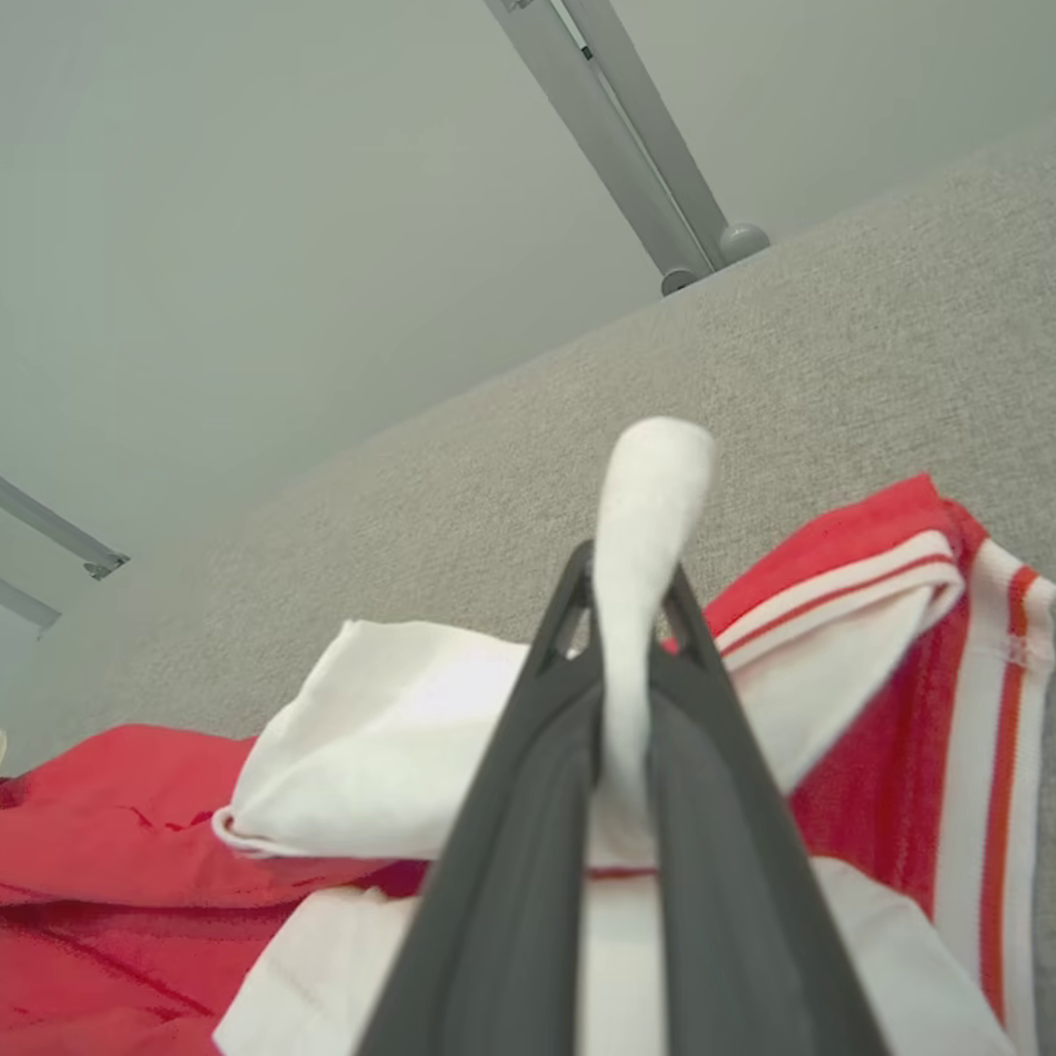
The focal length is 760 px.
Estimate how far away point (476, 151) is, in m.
0.613
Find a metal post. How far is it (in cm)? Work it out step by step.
Position in the image: (611, 119)
Edges: (566, 124), (647, 74)
Apparent span = √((647 - 566)² + (124 - 74)²) = 95 px
Physical span ≈ 7.1 cm
Distance = focal length × physical span / apparent span = 760 × 7.1 / 95 = 56.8 cm
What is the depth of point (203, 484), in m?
1.003
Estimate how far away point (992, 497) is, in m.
0.179
